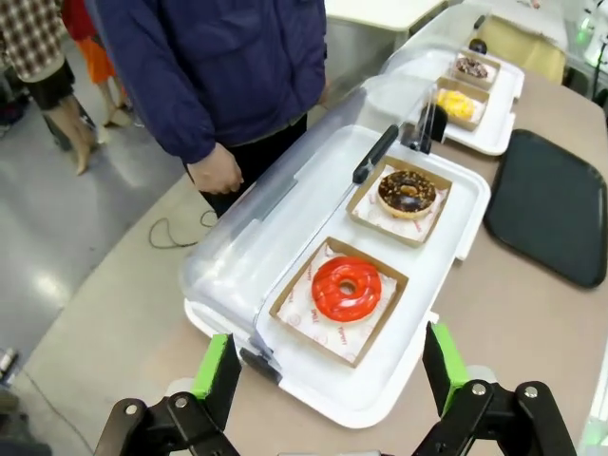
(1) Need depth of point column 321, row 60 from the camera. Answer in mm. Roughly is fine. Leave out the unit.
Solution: 687
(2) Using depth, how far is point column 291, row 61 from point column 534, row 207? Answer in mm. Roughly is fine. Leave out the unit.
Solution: 542
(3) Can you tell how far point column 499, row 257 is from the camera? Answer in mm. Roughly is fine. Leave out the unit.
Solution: 483
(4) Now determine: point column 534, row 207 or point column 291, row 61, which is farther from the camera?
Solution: point column 291, row 61
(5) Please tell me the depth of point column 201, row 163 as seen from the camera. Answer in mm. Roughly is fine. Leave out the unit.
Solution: 627
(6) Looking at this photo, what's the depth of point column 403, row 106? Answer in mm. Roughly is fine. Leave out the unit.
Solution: 404
